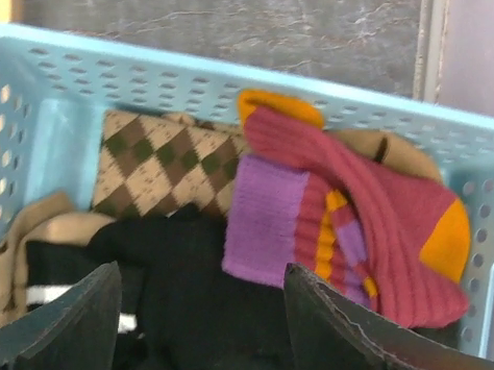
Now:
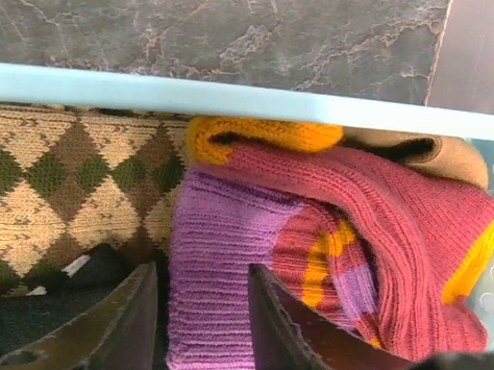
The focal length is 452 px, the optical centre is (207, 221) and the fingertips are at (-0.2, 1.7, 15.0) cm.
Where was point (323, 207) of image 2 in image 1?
[322, 177]
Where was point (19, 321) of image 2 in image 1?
[139, 233]
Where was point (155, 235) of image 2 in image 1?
[222, 206]
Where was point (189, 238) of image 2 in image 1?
[241, 199]
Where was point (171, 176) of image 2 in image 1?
[233, 170]
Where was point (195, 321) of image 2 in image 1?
[241, 244]
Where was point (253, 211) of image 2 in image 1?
[280, 181]
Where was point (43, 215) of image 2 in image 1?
[160, 178]
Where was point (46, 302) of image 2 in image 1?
[155, 223]
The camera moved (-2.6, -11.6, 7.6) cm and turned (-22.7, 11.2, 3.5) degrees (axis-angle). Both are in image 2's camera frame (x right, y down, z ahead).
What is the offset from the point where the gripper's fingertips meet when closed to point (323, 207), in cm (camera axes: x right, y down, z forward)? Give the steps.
In image 1: (322, 177)
Lens distortion: small
Without the rotation = (322, 177) rotated by (22.7, -11.2, -3.5) degrees = (230, -23)
Shift in y = -23 − 207 = -230 px
Pixels from centre = -23 − 221 = -244 px
Depth = (focal length × move down − pixels from centre × move ahead) ÷ shift = (452 × (-11.6) − (-244) × 7.6) ÷ (-230) = (-5243.2 − (-1854.4)) ÷ (-230) = -3388.8 ÷ (-230) = 14.7 cm
Right of the camera = (x − centre x) × depth ÷ focal length = (323 − 207) × 14.7 ÷ 452 = 3.8 cm
Down from the camera = (y − centre y) × depth ÷ focal length = (207 − 221) × 14.7 ÷ 452 = -0.5 cm
Offset = (right, down, depth) − fingertips = (3.8, -0.5, 14.7) − (-0.2, 1.7, 15.0) = (4.0, -2.2, -0.3) cm
Would the fingertips close on that exact spot? maybe
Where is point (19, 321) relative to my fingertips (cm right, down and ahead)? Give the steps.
In image 1: (139, 233)
Lens distortion: small
Without the rotation = (139, 233) rotated by (22.7, -11.2, -3.5) degrees = (30, 49)
Shift in y = 49 − 321 = -272 px
Pixels from centre = 49 − 221 = -172 px
Depth = (focal length × move down − pixels from centre × move ahead) ÷ shift = (452 × (-11.6) − (-172) × 7.6) ÷ (-272) = (-5243.2 − (-1307.2)) ÷ (-272) = -3936 ÷ (-272) = 14.5 cm
Right of the camera = (x − centre x) × depth ÷ focal length = (19 − 207) × 14.5 ÷ 452 = -6.0 cm
Down from the camera = (y − centre y) × depth ÷ focal length = (321 − 221) × 14.5 ÷ 452 = 3.2 cm
Offset = (right, down, depth) − fingertips = (-6.0, 3.2, 14.5) − (-0.2, 1.7, 15.0) = (-5.8, 1.5, -0.5) cm
Would the fingertips close on that exact spot? no
